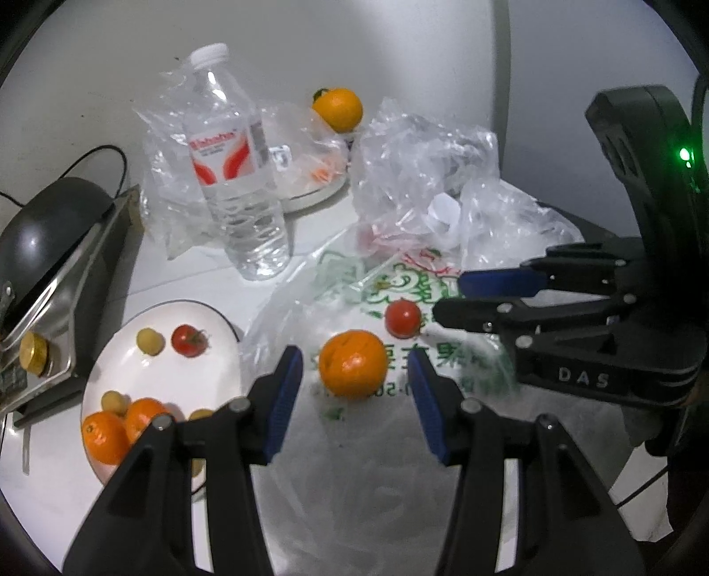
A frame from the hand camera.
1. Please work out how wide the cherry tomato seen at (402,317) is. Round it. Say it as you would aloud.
three centimetres
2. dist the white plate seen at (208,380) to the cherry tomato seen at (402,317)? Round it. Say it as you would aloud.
sixteen centimetres
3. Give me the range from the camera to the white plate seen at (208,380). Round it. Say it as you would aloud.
eighteen centimetres
